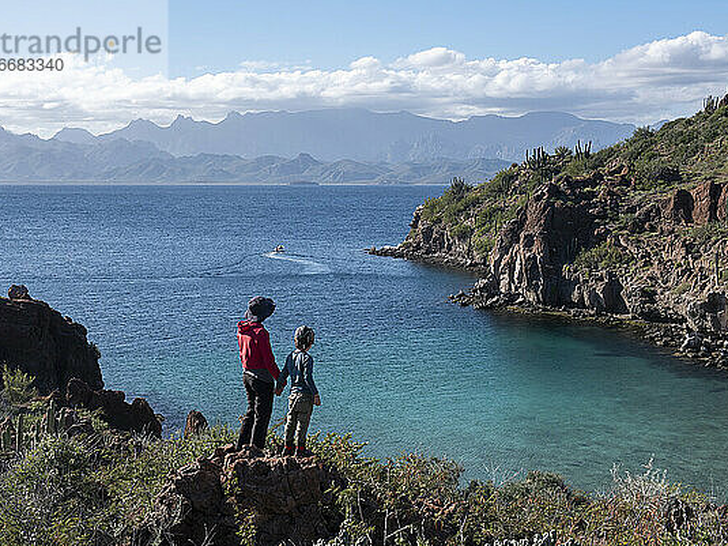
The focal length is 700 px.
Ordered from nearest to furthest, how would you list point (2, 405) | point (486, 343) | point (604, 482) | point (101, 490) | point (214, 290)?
point (101, 490) → point (2, 405) → point (604, 482) → point (486, 343) → point (214, 290)

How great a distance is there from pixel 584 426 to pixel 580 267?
22019 mm

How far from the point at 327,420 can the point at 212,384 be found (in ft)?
23.1

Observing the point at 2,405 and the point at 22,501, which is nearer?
the point at 22,501

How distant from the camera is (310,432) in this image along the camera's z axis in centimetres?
2676

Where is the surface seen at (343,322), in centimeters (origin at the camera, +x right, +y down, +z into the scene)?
(-138, 332, 4761)

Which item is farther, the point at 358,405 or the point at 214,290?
the point at 214,290

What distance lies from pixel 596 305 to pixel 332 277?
2759cm

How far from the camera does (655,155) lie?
6608 cm

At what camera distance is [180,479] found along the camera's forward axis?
880cm

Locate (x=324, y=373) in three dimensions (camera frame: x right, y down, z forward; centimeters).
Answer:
(-199, 508, 3543)

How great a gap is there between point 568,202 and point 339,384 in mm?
29209

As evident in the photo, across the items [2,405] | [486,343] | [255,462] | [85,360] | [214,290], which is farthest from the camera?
[214,290]

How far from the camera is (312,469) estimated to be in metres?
8.72

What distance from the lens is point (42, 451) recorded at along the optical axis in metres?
9.98

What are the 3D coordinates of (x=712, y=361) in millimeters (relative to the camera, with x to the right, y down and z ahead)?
(17816, 4525, 35717)

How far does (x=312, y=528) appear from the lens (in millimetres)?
8663

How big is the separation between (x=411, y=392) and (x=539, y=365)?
893cm

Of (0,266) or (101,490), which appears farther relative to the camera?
(0,266)

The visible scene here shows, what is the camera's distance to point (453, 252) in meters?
78.7

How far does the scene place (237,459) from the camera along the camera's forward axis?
8.81m

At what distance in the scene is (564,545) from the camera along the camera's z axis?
312 inches

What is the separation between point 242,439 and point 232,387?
76.7ft
